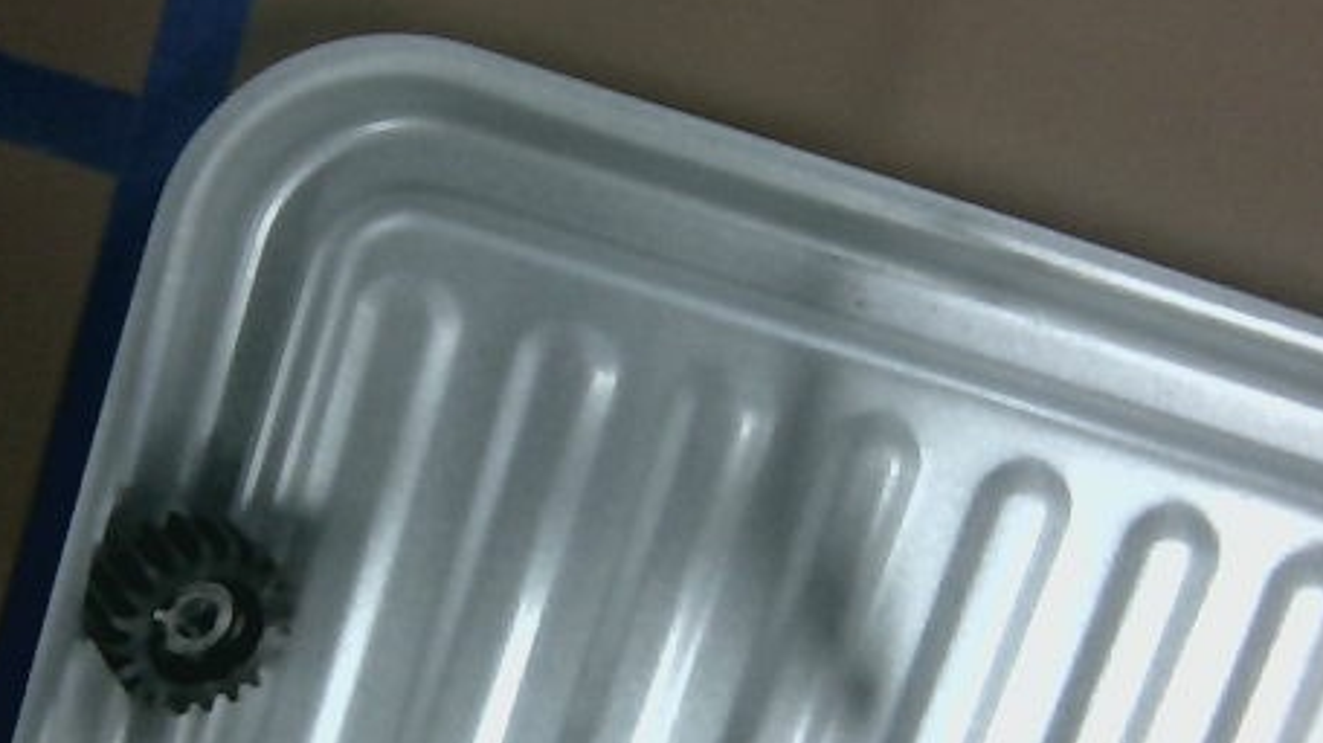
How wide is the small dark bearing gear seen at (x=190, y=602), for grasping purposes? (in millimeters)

22 millimeters.

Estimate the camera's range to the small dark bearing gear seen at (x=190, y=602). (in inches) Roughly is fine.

6 inches.

